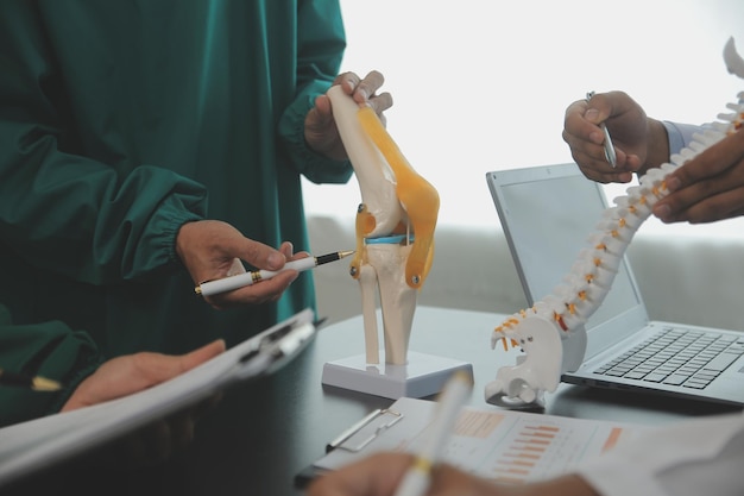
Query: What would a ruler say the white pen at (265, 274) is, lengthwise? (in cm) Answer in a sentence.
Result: The object referred to as the white pen at (265, 274) is roughly 13.2 cm long.
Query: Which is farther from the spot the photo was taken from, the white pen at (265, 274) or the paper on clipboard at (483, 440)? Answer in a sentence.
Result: Comparing the paper on clipboard at (483, 440) and the white pen at (265, 274), the more distant object is the white pen.
